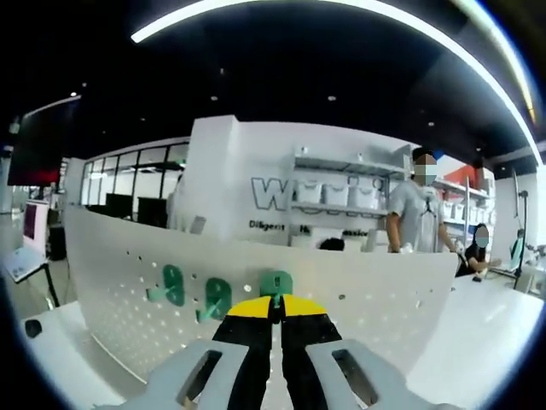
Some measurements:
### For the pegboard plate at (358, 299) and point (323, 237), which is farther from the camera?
point (323, 237)

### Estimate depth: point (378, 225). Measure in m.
about 2.5 metres

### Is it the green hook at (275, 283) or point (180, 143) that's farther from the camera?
point (180, 143)

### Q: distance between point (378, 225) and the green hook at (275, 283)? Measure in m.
about 2.8 metres

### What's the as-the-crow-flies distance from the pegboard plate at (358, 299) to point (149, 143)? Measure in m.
about 4.9 metres

